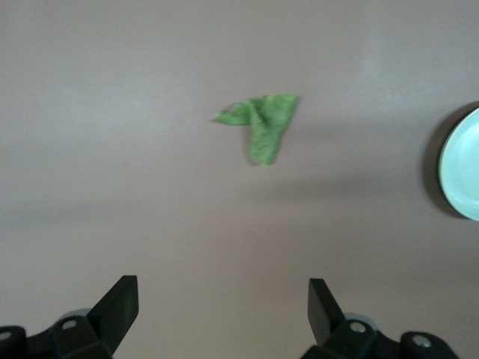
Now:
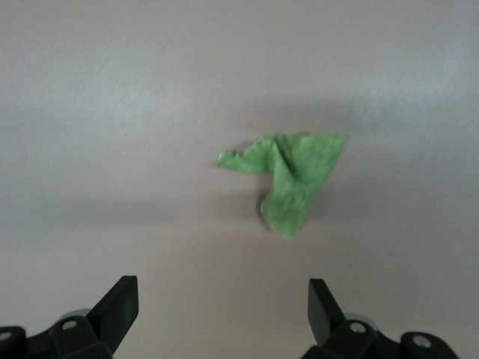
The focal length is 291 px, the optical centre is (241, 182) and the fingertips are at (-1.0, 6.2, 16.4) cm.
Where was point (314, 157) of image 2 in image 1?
[277, 109]
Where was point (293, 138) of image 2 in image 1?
[263, 98]
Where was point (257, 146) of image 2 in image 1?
[239, 104]
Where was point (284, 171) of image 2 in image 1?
[259, 120]
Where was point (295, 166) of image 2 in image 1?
[266, 117]
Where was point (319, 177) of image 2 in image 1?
[282, 123]
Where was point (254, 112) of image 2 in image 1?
[237, 84]
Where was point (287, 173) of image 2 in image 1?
[261, 122]
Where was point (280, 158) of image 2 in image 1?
[255, 112]
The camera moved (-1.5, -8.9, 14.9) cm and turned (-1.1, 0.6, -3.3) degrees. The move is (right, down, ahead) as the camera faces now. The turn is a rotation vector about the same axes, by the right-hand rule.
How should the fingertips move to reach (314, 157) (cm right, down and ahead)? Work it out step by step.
Same point in image 1: (277, 109)
Lens distortion: small
Without the rotation = (277, 109) rotated by (1.1, -0.6, 3.3) degrees = (278, 105)
Parallax in y = 105 − 157 = -52 px
Pixels from centre = 105 − 182 = -77 px
Depth = (focal length × move down − pixels from centre × move ahead) ÷ parallax = (291 × (-8.9) − (-77) × 14.9) ÷ (-52) = (-2589.9 − (-1147.3)) ÷ (-52) = -1442.6 ÷ (-52) = 27.7 cm
Right of the camera = (x − centre x) × depth ÷ focal length = (314 − 241) × 27.7 ÷ 291 = 6.9 cm
Down from the camera = (y − centre y) × depth ÷ focal length = (157 − 182) × 27.7 ÷ 291 = -2.4 cm
From the fingertips = (right, down, depth) − fingertips = (6.9, -2.4, 27.7) − (-1.0, 6.2, 16.4) = (7.9, -8.6, 11.3) cm
Would the fingertips close on that exact spot? no
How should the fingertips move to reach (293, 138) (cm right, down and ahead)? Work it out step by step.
Same point in image 1: (263, 98)
Lens distortion: small
Without the rotation = (263, 98) rotated by (1.1, -0.6, 3.3) degrees = (265, 93)
Parallax in y = 93 − 138 = -45 px
Pixels from centre = 93 − 182 = -89 px
Depth = (focal length × move down − pixels from centre × move ahead) ÷ parallax = (291 × (-8.9) − (-89) × 14.9) ÷ (-45) = (-2589.9 − (-1326.1)) ÷ (-45) = -1263.8 ÷ (-45) = 28.1 cm
Right of the camera = (x − centre x) × depth ÷ focal length = (293 − 241) × 28.1 ÷ 291 = 5.0 cm
Down from the camera = (y − centre y) × depth ÷ focal length = (138 − 182) × 28.1 ÷ 291 = -4.2 cm
From the fingertips = (right, down, depth) − fingertips = (5.0, -4.2, 28.1) − (-1.0, 6.2, 16.4) = (6.0, -10.4, 11.7) cm
Would the fingertips close on that exact spot? no
